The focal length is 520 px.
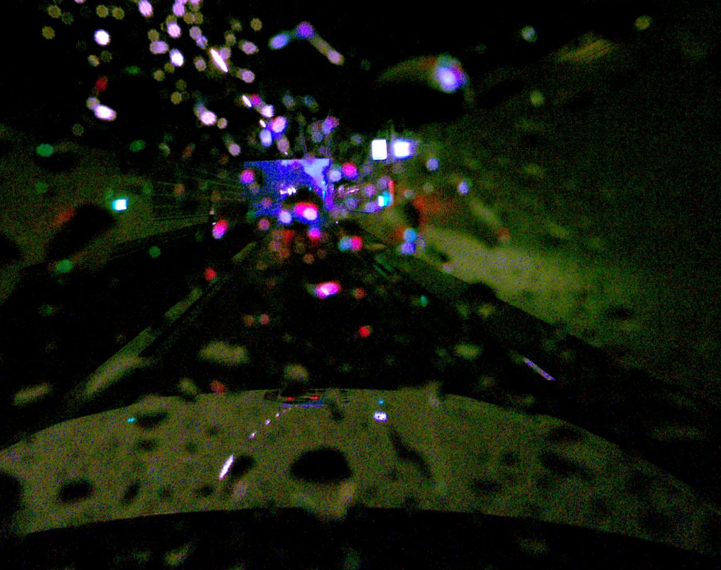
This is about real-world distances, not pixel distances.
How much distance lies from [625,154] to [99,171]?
14321 millimetres

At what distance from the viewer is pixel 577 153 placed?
17.5 feet

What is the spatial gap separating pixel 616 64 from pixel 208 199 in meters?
28.3

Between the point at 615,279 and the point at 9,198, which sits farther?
the point at 9,198

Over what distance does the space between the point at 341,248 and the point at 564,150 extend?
31.3 feet

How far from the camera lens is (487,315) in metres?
6.63

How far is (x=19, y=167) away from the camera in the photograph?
10292 millimetres

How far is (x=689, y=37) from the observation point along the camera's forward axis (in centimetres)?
372

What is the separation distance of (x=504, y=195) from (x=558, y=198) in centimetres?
141

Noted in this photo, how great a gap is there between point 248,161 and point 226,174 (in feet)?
45.5

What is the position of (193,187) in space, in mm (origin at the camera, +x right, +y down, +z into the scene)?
(-8884, -4992, 26362)

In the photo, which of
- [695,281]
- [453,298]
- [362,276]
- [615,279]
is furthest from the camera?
[362,276]

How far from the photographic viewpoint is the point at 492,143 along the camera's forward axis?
741 centimetres

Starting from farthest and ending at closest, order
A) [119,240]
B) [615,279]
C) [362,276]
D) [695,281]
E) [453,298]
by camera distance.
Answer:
[119,240] → [362,276] → [453,298] → [615,279] → [695,281]

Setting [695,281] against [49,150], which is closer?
[695,281]

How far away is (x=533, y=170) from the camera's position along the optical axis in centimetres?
631

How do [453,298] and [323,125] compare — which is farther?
[323,125]

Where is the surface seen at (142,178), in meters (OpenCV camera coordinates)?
(-8.23, -3.88, 18.44)

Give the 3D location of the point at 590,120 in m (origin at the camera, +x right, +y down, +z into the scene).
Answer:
(2.18, -1.54, 5.02)

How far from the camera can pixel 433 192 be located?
425 inches

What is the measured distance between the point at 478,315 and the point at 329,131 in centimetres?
2310

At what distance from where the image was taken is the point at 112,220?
15642 mm

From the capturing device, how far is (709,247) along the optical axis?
389cm
